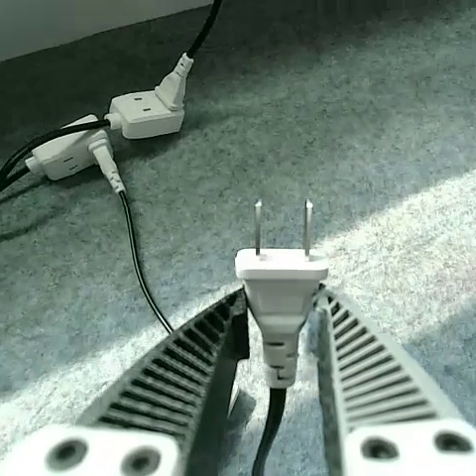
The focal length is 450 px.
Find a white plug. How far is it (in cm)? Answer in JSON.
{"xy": [280, 288], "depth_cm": 11.9}
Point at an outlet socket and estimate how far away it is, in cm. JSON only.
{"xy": [146, 114], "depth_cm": 32.5}
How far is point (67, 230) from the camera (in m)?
0.309
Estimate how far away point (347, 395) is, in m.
0.085
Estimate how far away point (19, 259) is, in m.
0.295
